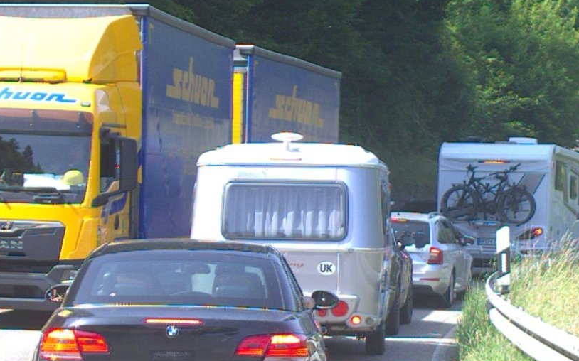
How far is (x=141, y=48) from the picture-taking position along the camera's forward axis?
102ft

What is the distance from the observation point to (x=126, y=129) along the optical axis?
29.6 m

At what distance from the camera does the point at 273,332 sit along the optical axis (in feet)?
45.0

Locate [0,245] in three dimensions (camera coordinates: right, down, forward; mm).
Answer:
(-3509, 787, 29503)

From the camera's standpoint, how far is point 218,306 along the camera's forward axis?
13.9 meters

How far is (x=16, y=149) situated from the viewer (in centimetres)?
3084

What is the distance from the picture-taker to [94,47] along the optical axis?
30.7 m

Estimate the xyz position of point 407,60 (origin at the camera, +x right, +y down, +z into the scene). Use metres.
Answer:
(3.55, -3.59, 73.60)

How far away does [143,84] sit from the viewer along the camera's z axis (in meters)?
31.3

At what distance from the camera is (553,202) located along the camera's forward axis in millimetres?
47764

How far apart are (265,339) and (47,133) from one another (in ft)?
52.9

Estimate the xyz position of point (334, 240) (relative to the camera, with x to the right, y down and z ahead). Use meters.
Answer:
(0.45, 0.59, 24.10)

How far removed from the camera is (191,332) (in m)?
13.5

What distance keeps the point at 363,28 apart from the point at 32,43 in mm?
31447
